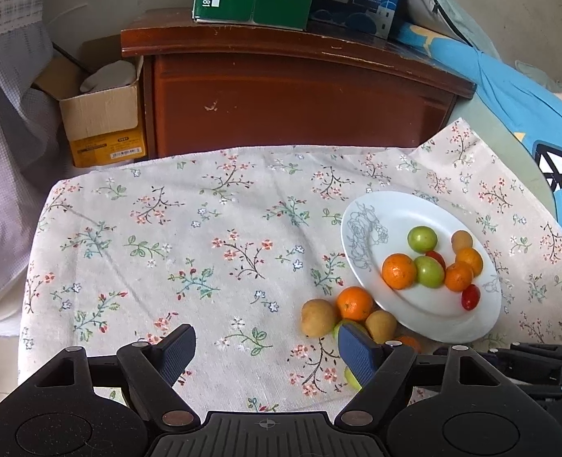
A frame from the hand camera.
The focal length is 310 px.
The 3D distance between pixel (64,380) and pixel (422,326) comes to 25.5 cm.
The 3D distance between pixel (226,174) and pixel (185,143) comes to 6.5 cm.
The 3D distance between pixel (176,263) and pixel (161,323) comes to 6.0 cm.
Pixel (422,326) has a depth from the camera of 23.3 cm.
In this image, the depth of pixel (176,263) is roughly 25.4 cm.
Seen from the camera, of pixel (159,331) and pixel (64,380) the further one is pixel (159,331).
